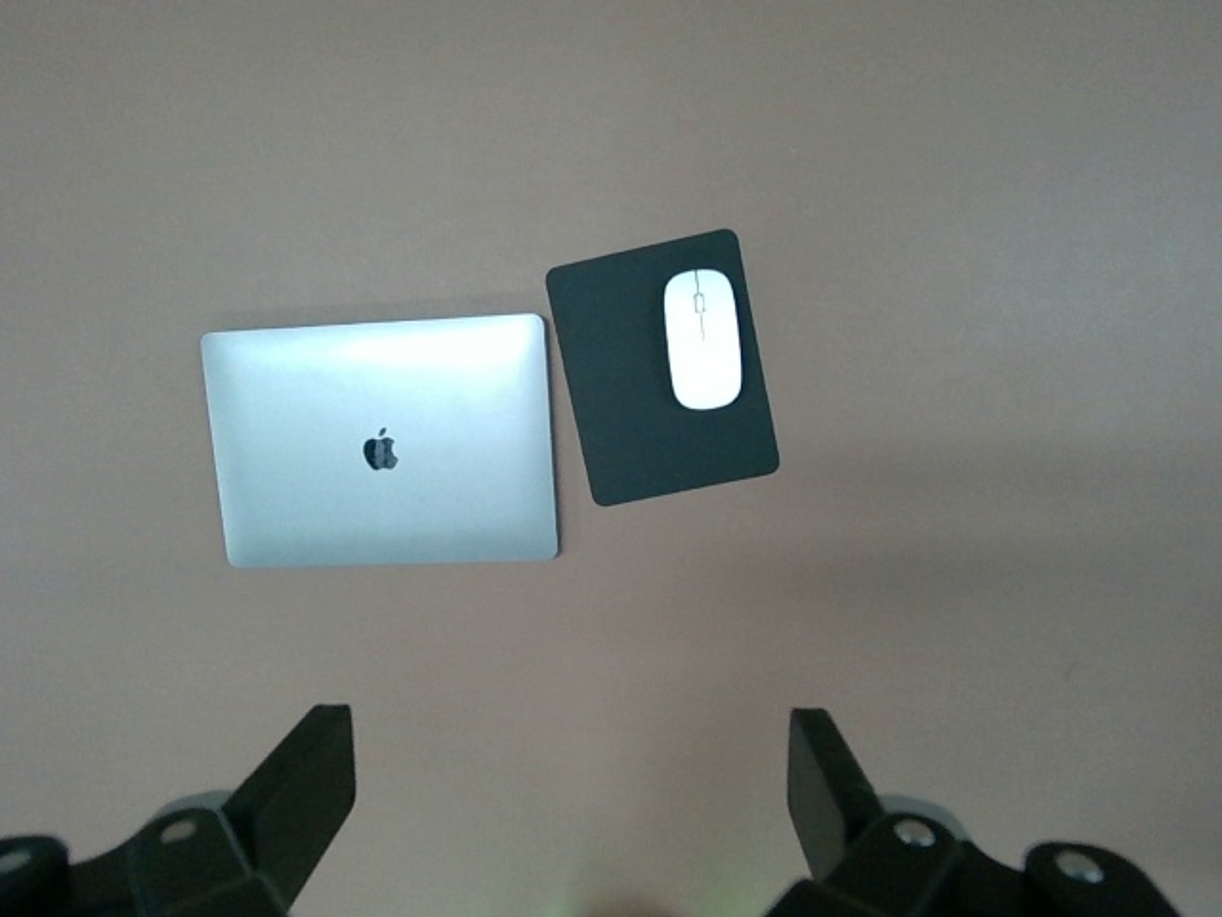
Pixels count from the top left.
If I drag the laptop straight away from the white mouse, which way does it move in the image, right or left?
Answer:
left
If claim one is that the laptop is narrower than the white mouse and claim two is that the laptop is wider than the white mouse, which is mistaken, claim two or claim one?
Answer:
claim one
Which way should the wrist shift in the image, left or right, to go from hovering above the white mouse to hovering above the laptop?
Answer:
left
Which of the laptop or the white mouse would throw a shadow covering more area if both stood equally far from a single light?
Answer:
the laptop
